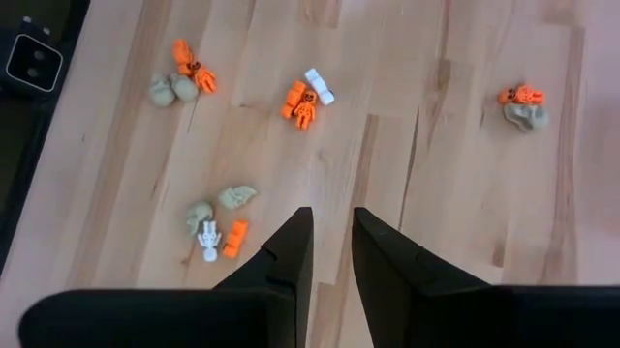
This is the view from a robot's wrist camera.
In this picture, how far from the camera is pixel [16, 147]?
(1) 54.0 cm
(2) 31.6 cm
(2)
What's the camera depth reading for pixel [316, 223]?
(1) 109.7 cm
(2) 14.0 cm
(3) 27.8 cm
(4) 55.2 cm
(3)
Less than 15 cm from the camera: is that where pixel [107, 170] is?
(1) Yes
(2) No
(2)
please estimate depth for pixel [428, 118]
(1) 28.1 cm
(2) 56.9 cm
(3) 40.0 cm
(1)
At what distance from the camera does pixel [507, 60] appear?
(1) 58.7 cm
(2) 28.2 cm
(3) 40.7 cm
(4) 19.5 cm
(2)
